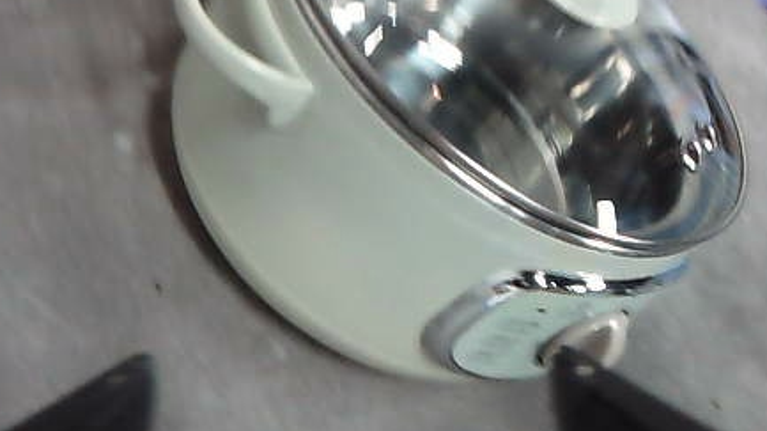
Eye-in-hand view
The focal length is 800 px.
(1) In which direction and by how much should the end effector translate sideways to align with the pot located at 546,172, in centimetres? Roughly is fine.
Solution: right by 10
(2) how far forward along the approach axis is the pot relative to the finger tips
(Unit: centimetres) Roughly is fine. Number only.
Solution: 28
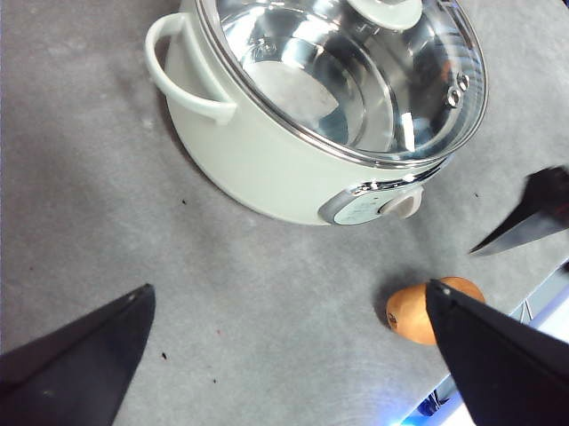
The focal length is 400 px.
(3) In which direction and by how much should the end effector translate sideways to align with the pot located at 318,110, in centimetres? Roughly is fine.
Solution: right by 3
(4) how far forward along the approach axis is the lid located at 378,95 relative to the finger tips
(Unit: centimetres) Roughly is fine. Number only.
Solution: 31
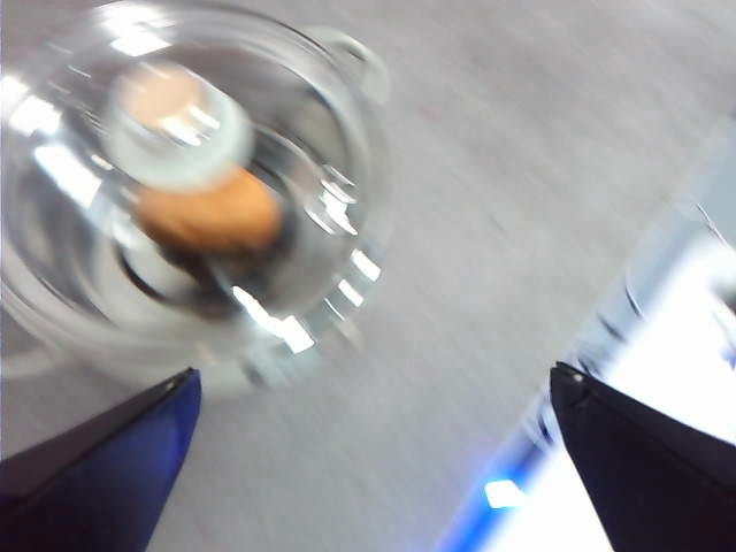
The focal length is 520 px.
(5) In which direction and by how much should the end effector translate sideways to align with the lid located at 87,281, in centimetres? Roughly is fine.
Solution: left by 17
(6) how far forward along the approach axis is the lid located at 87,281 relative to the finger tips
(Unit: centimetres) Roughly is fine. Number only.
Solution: 18
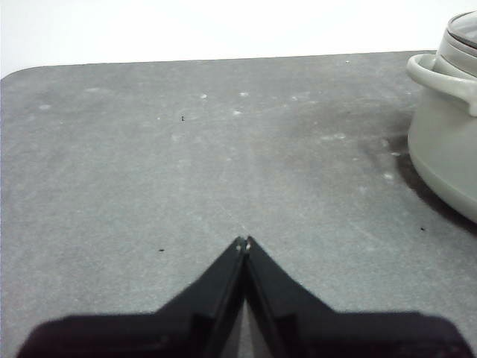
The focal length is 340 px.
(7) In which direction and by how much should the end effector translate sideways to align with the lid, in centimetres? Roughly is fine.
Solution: right by 19
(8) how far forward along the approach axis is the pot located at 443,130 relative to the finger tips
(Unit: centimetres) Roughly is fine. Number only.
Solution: 16
